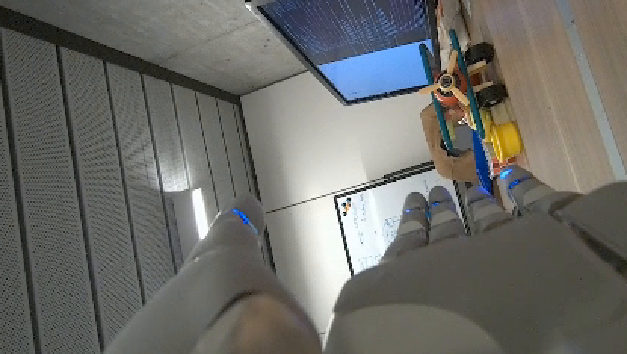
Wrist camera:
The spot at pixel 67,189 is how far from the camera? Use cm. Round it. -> around 149 centimeters
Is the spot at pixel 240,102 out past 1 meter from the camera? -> yes
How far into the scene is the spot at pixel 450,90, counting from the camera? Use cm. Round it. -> around 67 centimeters
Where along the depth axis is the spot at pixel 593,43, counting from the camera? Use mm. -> around 210 millimeters
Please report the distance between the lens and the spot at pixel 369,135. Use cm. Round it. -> around 224 centimeters
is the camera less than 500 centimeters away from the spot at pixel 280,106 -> yes
